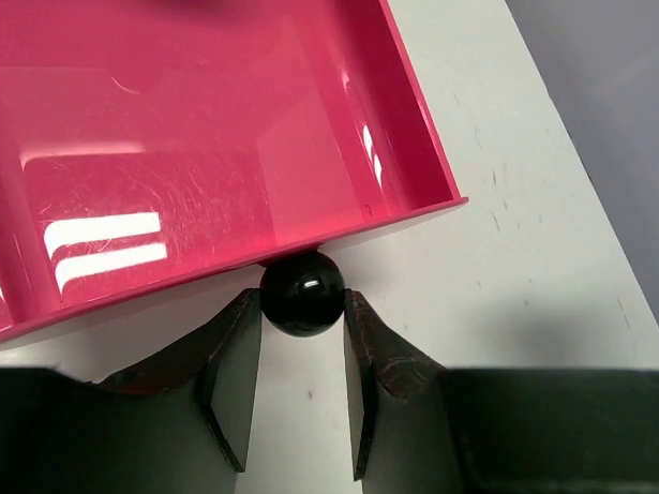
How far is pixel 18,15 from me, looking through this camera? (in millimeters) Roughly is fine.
166 mm
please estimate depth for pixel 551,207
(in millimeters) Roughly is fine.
398 mm
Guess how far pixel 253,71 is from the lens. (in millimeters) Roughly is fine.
185 mm
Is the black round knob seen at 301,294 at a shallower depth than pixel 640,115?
yes
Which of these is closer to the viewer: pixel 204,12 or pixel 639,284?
pixel 204,12
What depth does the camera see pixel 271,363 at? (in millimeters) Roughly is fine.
214 mm
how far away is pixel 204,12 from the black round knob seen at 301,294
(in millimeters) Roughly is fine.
142 mm
